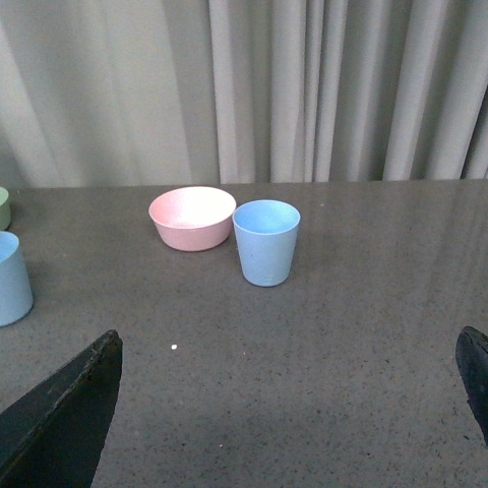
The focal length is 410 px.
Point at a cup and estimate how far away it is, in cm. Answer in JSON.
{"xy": [266, 224], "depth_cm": 50.0}
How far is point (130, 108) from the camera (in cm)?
65.5
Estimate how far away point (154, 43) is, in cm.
59.3
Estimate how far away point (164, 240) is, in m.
0.56
